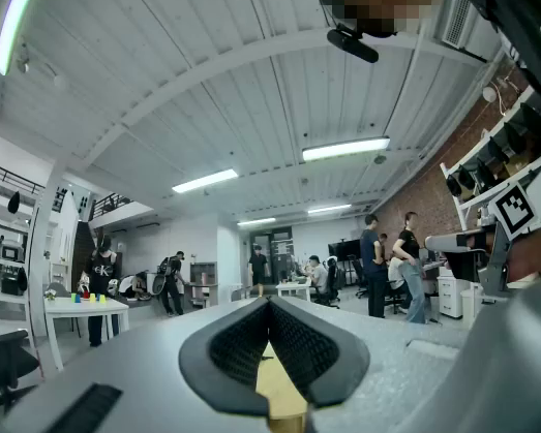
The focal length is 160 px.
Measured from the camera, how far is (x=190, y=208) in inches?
174.54

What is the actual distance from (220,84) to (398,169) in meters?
4.049

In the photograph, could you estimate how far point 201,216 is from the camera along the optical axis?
462.9 centimetres

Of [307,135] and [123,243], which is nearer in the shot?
[307,135]

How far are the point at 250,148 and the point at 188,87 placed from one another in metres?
1.328

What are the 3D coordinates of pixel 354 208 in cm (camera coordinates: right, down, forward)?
(294.2, -29.6, 511.3)

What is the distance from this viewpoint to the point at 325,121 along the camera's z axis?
6.289ft

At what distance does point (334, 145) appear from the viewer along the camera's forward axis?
6.143 ft

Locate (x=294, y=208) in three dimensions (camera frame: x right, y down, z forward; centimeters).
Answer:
(75.5, -26.3, 491.2)

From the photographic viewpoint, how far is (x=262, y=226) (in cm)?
577.3

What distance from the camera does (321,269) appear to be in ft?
10.333

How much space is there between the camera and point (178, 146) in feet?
6.830

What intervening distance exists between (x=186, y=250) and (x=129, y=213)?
2.172 metres

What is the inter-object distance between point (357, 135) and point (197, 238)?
470.2 centimetres

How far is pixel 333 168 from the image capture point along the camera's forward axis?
2870 millimetres

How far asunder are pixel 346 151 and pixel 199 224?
14.180 ft

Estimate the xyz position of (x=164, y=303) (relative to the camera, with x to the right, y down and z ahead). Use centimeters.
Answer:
(-256.9, 212.0, 307.4)

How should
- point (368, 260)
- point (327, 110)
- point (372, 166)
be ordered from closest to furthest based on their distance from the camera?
point (327, 110) → point (368, 260) → point (372, 166)

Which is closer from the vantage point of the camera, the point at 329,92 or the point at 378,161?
the point at 329,92

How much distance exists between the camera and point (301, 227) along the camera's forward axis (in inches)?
224.74

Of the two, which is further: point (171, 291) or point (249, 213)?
point (249, 213)

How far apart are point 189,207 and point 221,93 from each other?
3619 millimetres

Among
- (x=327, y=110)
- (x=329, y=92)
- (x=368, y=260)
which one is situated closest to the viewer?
(x=329, y=92)
